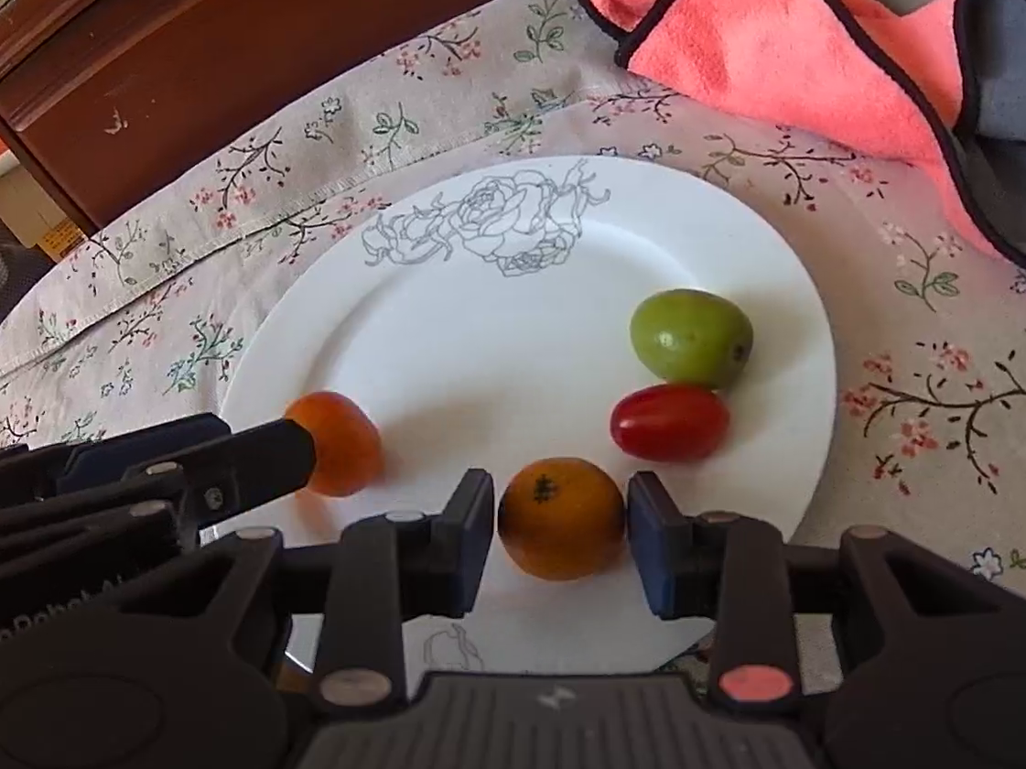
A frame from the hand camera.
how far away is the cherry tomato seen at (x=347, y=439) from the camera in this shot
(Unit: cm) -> approximately 18.9 cm
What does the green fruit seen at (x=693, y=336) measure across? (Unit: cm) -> approximately 3.5 cm
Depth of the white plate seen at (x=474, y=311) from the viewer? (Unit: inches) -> approximately 9.5 in
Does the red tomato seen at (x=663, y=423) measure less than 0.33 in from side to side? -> no
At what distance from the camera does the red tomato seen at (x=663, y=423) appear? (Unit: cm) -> approximately 17.3 cm
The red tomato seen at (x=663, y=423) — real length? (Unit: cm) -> approximately 3.1 cm
